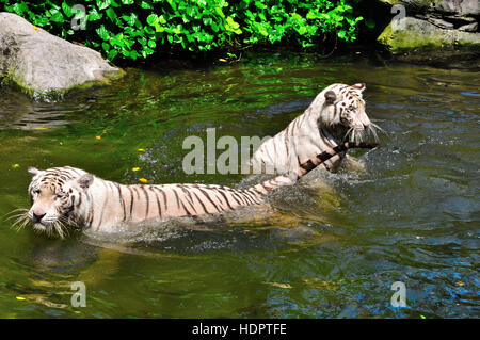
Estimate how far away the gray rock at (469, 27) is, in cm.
1014.1
